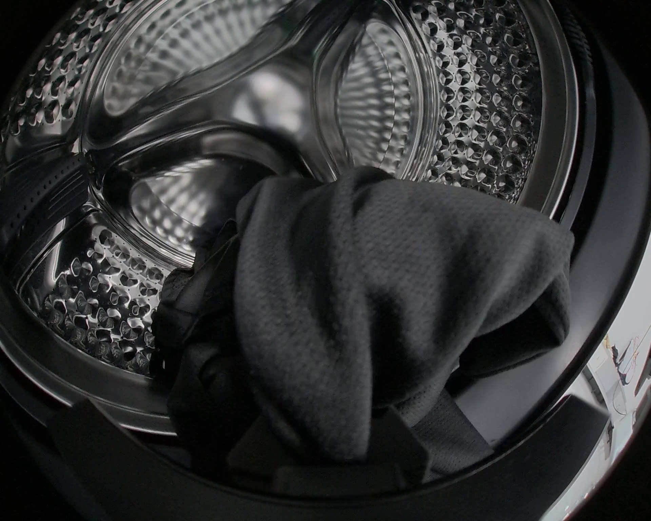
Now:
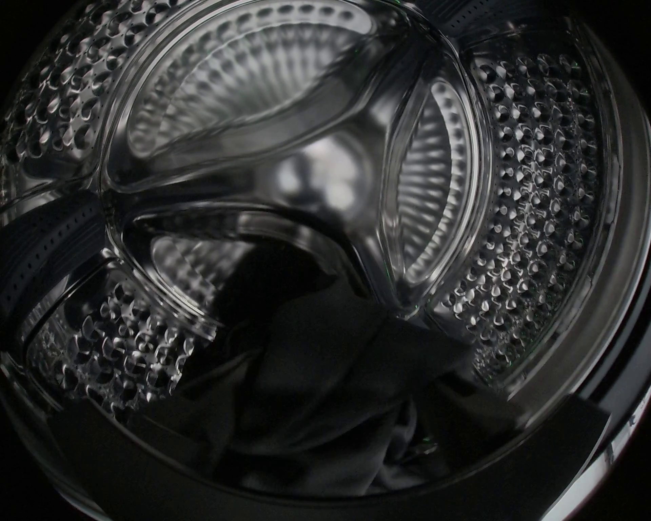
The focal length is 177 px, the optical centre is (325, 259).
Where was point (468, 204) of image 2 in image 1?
[417, 128]
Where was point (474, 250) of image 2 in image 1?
[427, 168]
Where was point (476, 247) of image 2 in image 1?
[429, 165]
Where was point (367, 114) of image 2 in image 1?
[299, 47]
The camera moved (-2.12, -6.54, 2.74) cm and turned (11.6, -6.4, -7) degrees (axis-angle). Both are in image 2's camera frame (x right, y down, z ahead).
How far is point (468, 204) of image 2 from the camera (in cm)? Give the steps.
In image 1: (417, 128)
Lens distortion: too large to triangulate
Depth by eye ≈ 23.1 cm
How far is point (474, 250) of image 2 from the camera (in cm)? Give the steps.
In image 1: (427, 168)
Lens distortion: too large to triangulate
Depth by eye ≈ 23.2 cm
